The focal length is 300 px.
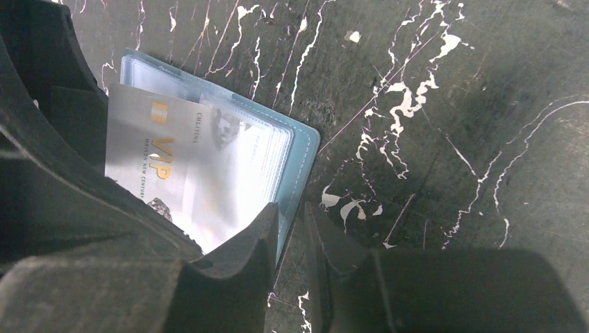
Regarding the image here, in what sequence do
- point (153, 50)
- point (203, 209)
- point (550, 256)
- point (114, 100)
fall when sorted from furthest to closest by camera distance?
point (153, 50) → point (203, 209) → point (114, 100) → point (550, 256)

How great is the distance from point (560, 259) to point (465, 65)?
74 millimetres

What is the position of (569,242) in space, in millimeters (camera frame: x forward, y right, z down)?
(99, 91, 24)

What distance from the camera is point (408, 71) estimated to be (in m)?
0.12

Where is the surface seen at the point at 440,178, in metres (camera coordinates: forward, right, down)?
(0.118, 0.057, 0.004)

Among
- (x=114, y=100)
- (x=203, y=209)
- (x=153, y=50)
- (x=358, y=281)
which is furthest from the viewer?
(x=153, y=50)

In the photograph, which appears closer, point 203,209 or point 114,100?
point 114,100

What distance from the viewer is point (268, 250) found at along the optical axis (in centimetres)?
12.3

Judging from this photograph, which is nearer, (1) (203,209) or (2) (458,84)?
(2) (458,84)

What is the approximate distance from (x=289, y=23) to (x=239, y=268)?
0.386 ft

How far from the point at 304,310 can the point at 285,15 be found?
0.509 ft

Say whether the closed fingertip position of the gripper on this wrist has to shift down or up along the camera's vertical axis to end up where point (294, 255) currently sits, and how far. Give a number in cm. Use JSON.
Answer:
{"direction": "down", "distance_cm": 3.0}

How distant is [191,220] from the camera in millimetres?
187

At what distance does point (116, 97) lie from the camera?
0.16 metres

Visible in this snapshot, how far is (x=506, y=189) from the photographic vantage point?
0.11m

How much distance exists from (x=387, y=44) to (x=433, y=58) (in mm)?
19

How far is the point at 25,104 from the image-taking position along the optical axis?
87mm

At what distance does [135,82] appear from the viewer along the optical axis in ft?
0.68

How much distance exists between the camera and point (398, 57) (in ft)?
0.39

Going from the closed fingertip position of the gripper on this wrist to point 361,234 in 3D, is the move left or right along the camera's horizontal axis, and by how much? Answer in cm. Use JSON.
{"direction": "right", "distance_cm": 3.9}

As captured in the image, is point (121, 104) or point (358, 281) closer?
point (358, 281)

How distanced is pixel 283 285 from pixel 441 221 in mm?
96

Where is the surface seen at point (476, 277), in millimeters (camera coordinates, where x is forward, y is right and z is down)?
(32, 19, 11)

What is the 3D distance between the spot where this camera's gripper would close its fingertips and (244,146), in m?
0.04

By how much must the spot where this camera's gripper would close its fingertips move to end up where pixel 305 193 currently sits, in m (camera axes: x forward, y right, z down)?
(0.004, 0.013, -0.006)

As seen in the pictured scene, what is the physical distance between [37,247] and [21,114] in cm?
4.8

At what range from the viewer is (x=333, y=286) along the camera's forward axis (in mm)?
66
